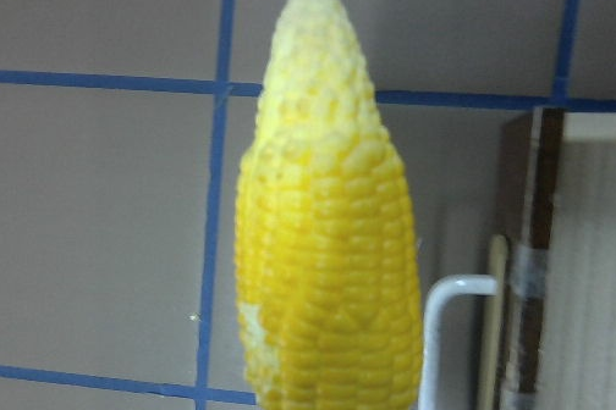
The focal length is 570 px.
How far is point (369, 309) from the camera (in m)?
0.122
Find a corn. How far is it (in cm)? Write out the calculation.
Location: (328, 277)
Endpoints: (236, 261), (414, 252)
Span in the image = √((414 - 236)² + (261 - 252)²) = 178 px
Real span ≈ 4.0 cm
Depth = focal length · real span / span in the image = 570 · 4.0 / 178 = 12.8 cm
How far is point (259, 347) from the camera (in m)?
0.129
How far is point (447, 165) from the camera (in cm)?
41.1
